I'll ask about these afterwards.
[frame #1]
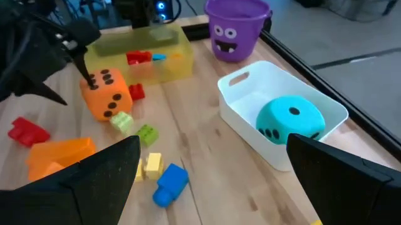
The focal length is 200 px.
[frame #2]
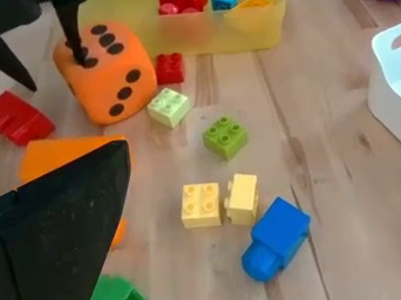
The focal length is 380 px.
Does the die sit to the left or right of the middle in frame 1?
right
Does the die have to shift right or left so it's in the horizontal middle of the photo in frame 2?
right
